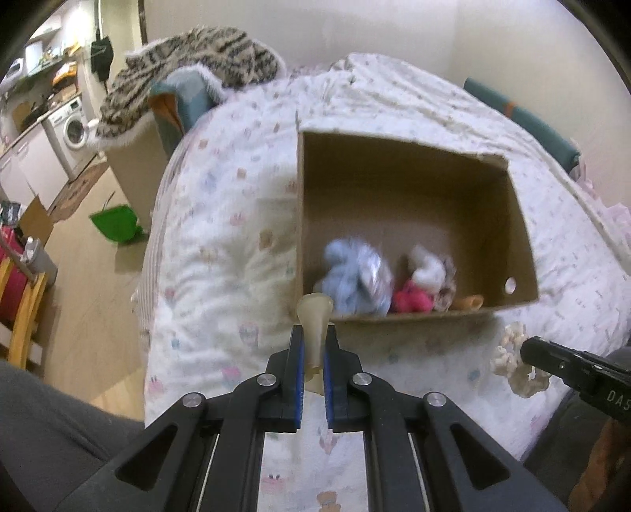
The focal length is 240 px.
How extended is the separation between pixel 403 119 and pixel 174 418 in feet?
2.81

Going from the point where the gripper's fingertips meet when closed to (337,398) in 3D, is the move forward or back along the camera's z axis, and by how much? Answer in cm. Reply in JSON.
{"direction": "back", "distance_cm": 5.7}

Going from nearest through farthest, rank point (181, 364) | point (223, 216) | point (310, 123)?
point (181, 364)
point (223, 216)
point (310, 123)

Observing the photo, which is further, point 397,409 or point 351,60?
point 351,60

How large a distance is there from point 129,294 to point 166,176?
698 millimetres

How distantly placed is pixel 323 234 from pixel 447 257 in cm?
17.4

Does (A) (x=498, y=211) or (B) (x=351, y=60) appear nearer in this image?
(A) (x=498, y=211)

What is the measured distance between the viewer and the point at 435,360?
23.7cm

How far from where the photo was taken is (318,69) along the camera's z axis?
1100 millimetres

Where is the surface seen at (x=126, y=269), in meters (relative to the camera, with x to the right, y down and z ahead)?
(-0.844, 0.006, 0.865)

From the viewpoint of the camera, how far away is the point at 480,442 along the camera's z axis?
42 millimetres

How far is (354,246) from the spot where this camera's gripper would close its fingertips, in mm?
123

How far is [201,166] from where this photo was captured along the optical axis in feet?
1.15

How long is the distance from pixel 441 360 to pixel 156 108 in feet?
2.08

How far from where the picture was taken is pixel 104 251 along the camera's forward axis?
0.91 metres

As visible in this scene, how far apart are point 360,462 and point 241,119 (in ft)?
2.06

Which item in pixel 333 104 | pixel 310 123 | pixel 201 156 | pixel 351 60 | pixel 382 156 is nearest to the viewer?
pixel 382 156

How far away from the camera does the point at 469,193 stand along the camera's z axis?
0.30m

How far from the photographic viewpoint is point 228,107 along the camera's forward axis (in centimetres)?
45.9

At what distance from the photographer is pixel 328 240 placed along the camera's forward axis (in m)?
0.30

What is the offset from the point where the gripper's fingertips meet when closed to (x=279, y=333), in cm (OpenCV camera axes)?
(-3.4, 3.2, 10.9)

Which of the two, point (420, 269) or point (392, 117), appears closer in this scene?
point (420, 269)

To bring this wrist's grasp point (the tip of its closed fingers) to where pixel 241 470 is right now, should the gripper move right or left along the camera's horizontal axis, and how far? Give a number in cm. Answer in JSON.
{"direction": "left", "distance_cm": 1.7}

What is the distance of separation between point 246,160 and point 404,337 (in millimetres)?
402

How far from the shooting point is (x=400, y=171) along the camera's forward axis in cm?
27.6

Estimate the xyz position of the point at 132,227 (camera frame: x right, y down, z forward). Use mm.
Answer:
(-804, -180, 861)

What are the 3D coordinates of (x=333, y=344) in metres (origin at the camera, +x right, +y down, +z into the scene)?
(0.010, 0.034, 0.104)
